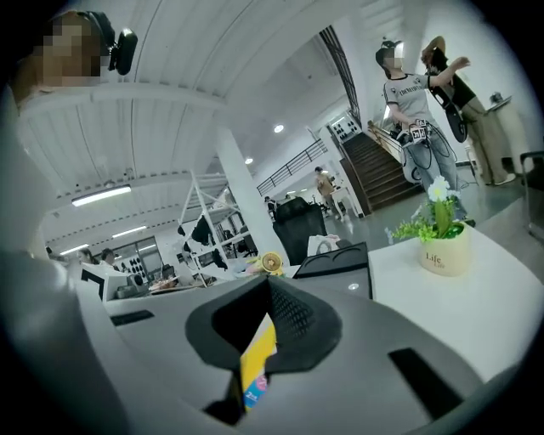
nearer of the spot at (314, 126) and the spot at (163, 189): The spot at (163, 189).
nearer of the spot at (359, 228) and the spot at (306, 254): The spot at (306, 254).
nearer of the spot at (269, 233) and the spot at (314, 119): The spot at (269, 233).
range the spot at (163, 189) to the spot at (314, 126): 25.9 ft.
